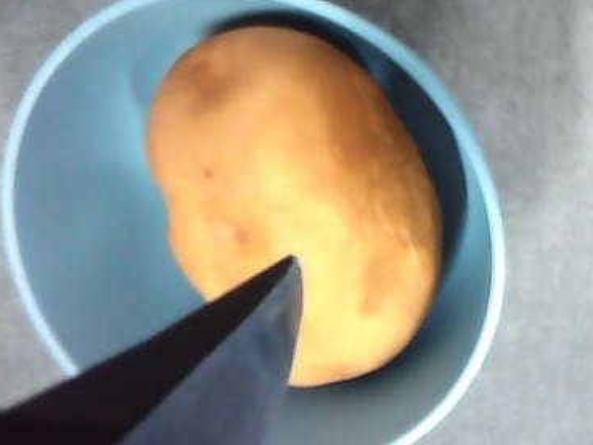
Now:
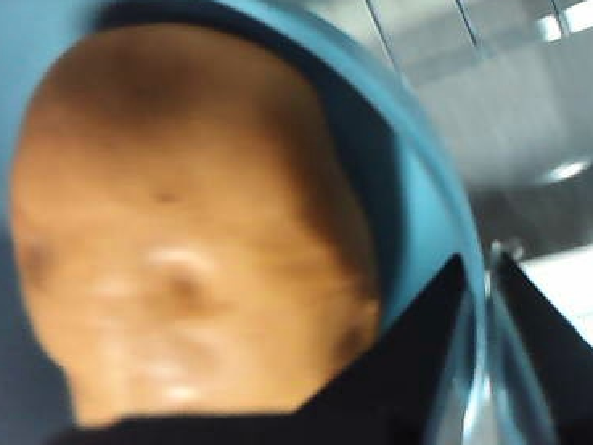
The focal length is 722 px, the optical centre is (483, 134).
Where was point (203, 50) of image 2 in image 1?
moved
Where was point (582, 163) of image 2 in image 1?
out of view
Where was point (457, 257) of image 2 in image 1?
on the gripper
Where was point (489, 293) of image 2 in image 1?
on the gripper
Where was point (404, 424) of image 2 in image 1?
on the gripper
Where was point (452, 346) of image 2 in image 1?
on the gripper
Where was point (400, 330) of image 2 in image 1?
on the gripper
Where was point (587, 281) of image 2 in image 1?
out of view
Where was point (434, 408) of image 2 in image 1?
on the gripper
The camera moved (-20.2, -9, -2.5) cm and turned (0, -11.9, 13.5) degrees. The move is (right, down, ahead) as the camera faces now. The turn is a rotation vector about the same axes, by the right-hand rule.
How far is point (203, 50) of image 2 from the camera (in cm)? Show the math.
In image 1: it moved, so can't triangulate
Estimated depth ≈ 11.9 cm
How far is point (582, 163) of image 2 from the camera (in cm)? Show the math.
In image 1: out of view, so can't triangulate
Estimated depth ≈ 27.4 cm
